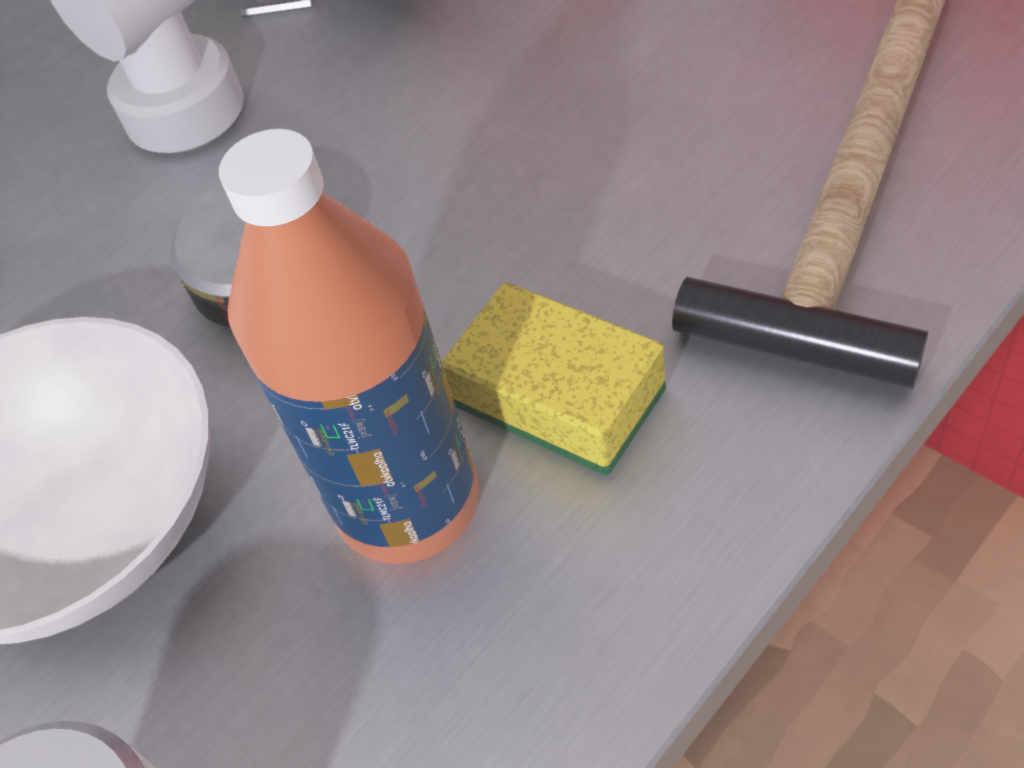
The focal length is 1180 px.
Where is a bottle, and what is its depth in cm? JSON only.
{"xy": [345, 356], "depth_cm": 39.9}
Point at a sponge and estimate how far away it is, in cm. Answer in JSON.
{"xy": [556, 376], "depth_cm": 51.7}
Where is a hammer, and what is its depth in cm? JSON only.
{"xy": [832, 240], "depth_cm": 55.1}
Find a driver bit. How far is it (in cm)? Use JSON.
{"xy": [275, 7], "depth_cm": 76.1}
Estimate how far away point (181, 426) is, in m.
0.55
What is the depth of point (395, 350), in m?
0.41
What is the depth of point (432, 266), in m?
0.61
